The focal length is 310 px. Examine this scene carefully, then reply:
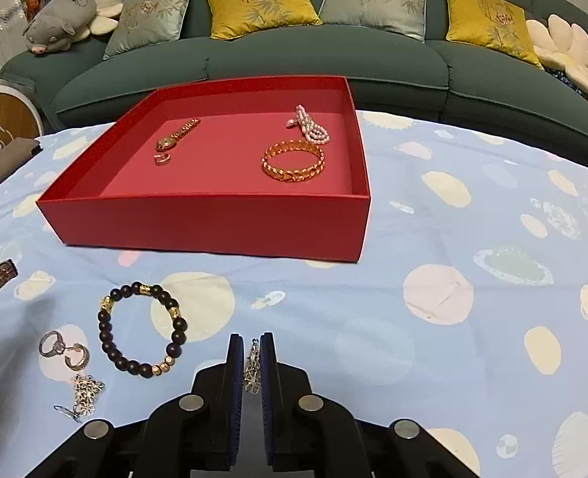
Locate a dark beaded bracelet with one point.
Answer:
[141,324]

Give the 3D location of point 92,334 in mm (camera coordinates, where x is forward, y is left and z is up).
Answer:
(156, 124, -58)

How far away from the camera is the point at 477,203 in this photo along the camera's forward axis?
232 mm

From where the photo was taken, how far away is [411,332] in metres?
0.156

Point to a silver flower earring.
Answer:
(252, 371)

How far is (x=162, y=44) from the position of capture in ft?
3.211

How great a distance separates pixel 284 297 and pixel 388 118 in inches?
10.78

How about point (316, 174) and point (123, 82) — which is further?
point (123, 82)

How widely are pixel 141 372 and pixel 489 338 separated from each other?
0.196 m

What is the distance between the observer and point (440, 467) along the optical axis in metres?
0.051

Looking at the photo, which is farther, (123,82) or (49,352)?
(123,82)

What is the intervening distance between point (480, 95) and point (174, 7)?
1202 mm

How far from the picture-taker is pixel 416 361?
0.143 metres

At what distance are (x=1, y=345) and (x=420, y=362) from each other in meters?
0.283

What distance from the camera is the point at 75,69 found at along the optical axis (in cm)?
95.1

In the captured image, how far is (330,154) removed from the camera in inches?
11.13

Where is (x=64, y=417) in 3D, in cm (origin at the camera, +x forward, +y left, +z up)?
(11.6, 12.5, -9.9)

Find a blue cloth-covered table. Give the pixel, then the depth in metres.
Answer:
(476, 216), 0.221 metres

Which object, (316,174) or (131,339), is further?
(316,174)

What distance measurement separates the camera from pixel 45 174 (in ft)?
1.037
